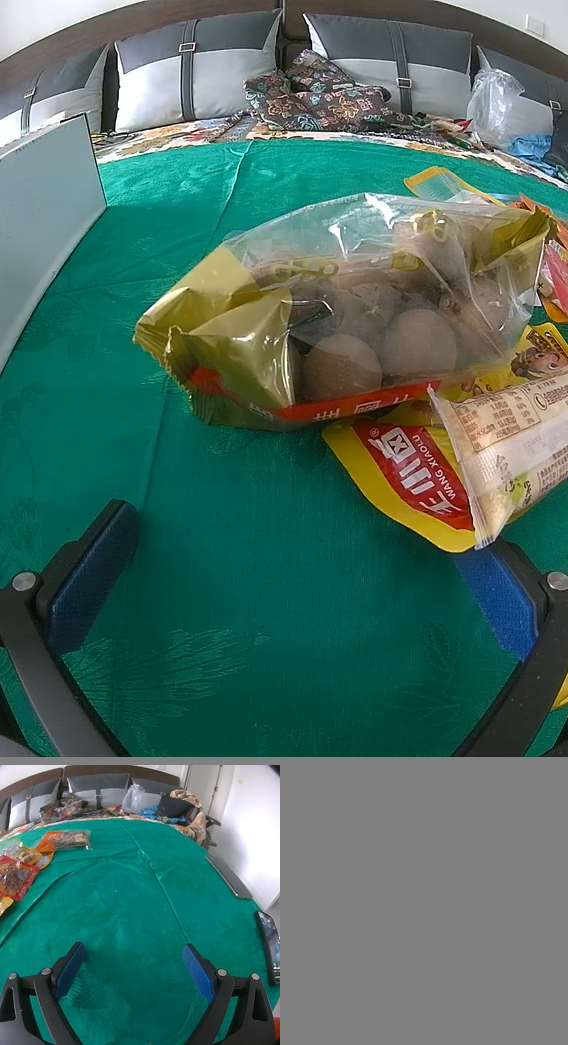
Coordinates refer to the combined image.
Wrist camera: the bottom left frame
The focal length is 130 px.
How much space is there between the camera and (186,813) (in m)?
0.977

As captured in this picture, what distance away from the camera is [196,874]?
251 mm

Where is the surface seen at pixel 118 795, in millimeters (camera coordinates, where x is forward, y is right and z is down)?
(924, -181, -1030)

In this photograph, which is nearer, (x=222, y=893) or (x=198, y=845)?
(x=222, y=893)

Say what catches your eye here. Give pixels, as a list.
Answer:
- phone (271, 946)

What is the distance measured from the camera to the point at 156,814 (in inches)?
38.84

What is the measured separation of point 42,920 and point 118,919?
0.093 meters

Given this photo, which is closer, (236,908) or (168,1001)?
(168,1001)

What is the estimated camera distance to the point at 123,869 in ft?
0.701

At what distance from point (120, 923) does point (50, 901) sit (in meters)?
0.098

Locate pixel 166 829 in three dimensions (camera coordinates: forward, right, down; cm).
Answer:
(46.5, 11.0, -30.0)

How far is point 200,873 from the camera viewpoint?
258mm

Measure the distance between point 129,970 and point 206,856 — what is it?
0.348 m

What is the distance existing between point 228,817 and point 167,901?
2.415 meters

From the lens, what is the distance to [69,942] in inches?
4.64

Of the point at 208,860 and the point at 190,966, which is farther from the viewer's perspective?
the point at 208,860

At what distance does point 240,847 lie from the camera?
1.457m

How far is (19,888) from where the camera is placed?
0.140 m
